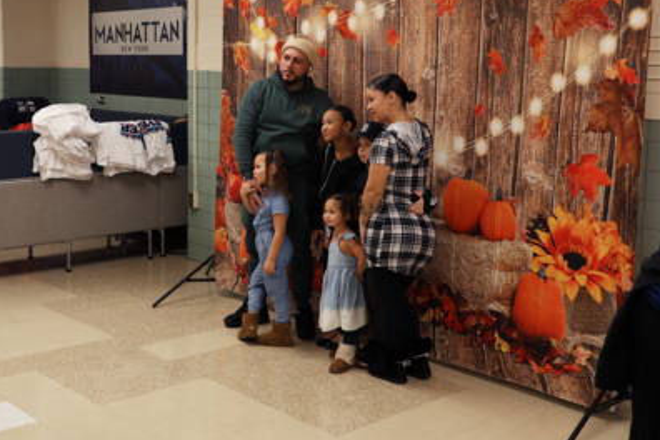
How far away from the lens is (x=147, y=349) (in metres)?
4.73

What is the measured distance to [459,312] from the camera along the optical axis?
15.1 feet

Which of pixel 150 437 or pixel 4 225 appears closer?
pixel 150 437

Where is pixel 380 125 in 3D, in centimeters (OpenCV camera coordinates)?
(25, -48, 446)

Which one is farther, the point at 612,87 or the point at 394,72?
the point at 394,72

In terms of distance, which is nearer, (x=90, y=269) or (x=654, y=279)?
(x=654, y=279)

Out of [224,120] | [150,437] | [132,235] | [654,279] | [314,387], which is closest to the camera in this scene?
[654,279]

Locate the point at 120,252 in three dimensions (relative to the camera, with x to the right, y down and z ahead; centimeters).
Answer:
(-173, 27, 712)

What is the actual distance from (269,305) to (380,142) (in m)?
1.60

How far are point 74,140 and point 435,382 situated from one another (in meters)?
3.19

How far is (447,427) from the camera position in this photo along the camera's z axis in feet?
12.9

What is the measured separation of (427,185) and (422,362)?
889 millimetres

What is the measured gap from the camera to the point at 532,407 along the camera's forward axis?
13.8ft

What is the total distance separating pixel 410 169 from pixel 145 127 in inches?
118

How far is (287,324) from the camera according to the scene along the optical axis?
192 inches

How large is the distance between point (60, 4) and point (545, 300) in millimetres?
7096

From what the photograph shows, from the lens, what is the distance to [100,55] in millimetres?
8788

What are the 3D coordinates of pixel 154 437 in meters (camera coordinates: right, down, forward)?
(-0.73, 0.90, 3.63)

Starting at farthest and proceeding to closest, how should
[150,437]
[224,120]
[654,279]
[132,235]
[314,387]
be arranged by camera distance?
[132,235], [224,120], [314,387], [150,437], [654,279]

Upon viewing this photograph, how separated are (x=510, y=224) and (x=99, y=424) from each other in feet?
6.99

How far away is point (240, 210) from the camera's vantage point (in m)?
5.61

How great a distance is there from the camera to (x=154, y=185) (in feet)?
22.0

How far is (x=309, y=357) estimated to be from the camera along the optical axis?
4745 mm
